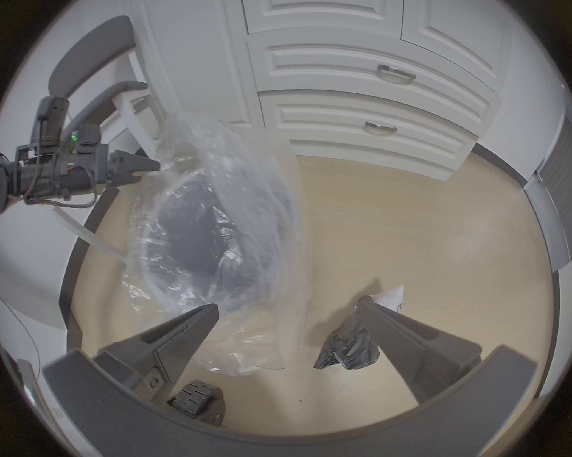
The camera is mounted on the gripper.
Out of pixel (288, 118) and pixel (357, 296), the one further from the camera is pixel (288, 118).
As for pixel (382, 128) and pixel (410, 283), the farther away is pixel (382, 128).
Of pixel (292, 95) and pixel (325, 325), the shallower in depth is pixel (325, 325).
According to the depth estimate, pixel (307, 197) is 487 millimetres from the camera.
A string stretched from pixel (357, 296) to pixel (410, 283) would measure 157 millimetres.
